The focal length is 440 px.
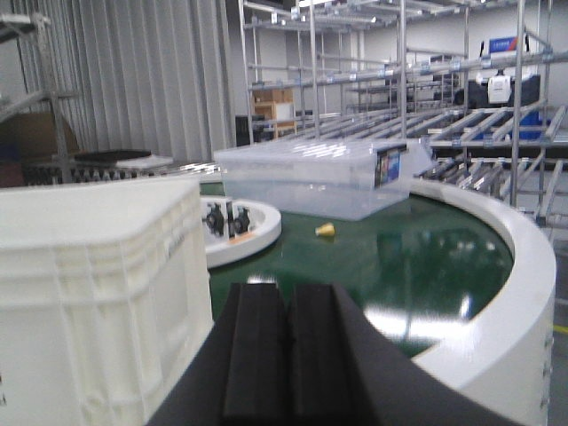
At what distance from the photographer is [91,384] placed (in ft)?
1.186

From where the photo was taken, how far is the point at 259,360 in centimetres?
9.1

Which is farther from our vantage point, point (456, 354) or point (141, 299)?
point (456, 354)

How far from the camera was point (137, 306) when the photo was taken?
35.9 centimetres

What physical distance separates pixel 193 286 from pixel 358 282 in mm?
322

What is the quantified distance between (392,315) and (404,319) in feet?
0.054

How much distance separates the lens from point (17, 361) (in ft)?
1.177

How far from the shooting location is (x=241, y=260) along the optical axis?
0.879 metres

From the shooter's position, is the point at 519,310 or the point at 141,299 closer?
the point at 141,299

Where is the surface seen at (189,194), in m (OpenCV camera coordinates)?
(-0.109, -0.004, 0.506)

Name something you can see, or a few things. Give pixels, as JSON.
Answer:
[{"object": "clear lidded tote", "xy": [311, 177]}]

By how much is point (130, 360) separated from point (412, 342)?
14.12 inches

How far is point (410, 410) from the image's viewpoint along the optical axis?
0.073 metres

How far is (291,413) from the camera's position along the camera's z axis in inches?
3.25

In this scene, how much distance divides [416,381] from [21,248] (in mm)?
326

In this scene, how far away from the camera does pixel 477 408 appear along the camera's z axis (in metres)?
0.076

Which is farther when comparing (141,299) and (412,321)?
(412,321)

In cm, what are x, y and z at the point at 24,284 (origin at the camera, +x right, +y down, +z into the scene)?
(-19.7, 6.6, 33.7)
